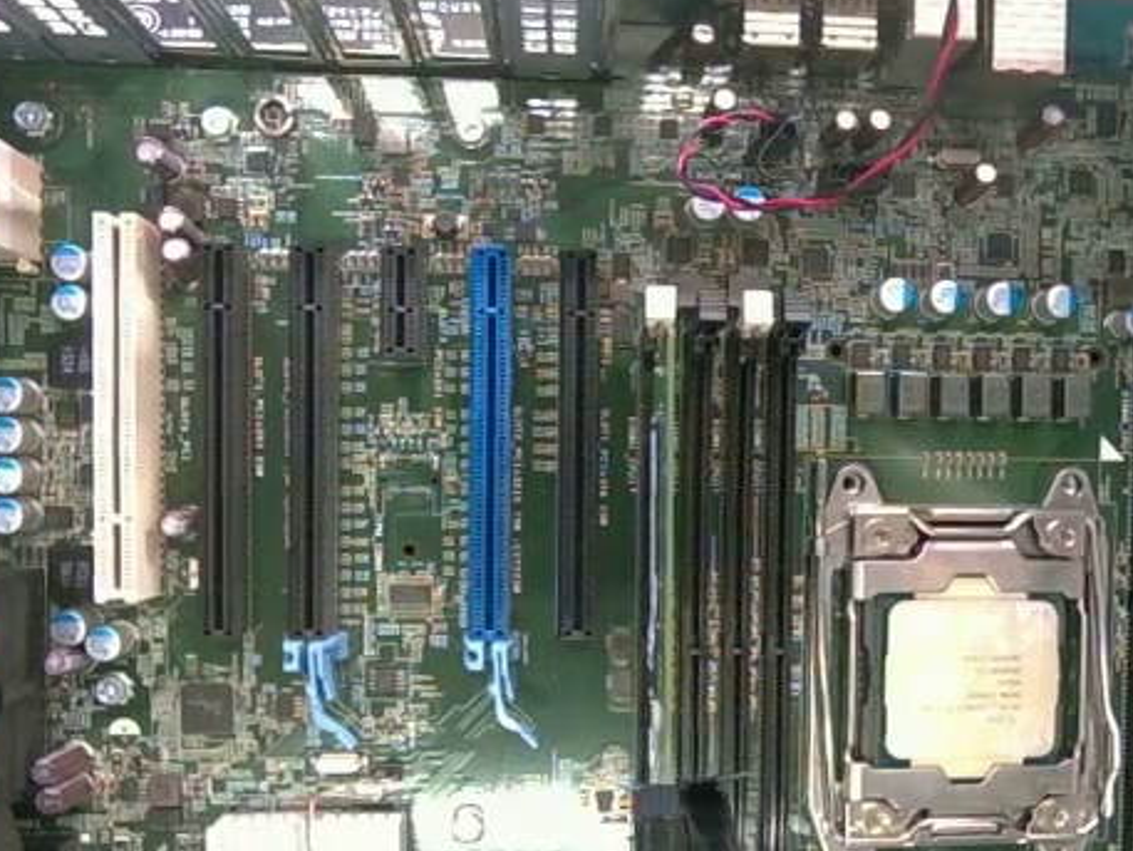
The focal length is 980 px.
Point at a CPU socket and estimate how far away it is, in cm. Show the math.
Position in the image: (963, 673)
Opposite edges: (963, 507), (963, 842)
Span in pixels = 842 - 507 = 335 px
Actual span ≈ 8.3 cm
Distance = focal length * actual span / span in pixels = 980 * 8.3 / 335 = 24.3 cm
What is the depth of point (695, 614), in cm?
23.6
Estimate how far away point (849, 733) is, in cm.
23.7
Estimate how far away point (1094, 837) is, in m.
0.246
